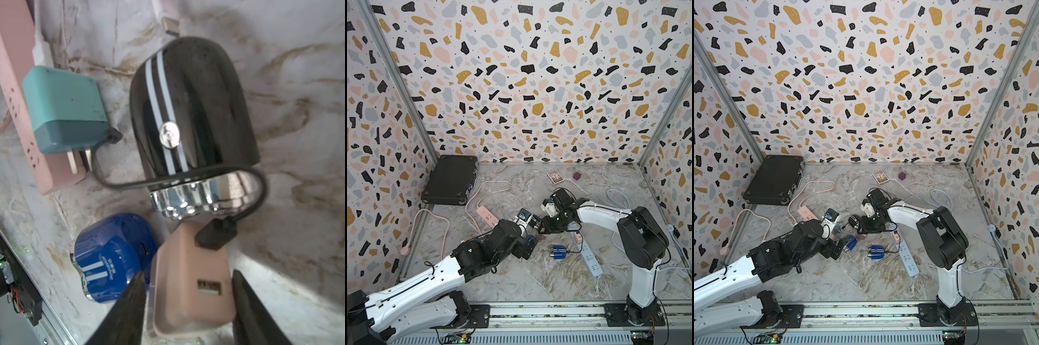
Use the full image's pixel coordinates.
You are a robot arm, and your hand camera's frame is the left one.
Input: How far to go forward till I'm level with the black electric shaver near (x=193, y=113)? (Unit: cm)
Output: Along the gripper's pointing direction, the black electric shaver near (x=193, y=113) lies ahead of the fingertips by 1.0 centimetres.
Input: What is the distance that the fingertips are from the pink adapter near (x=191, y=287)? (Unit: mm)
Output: The separation between the fingertips and the pink adapter near (x=191, y=287) measures 24 millimetres.
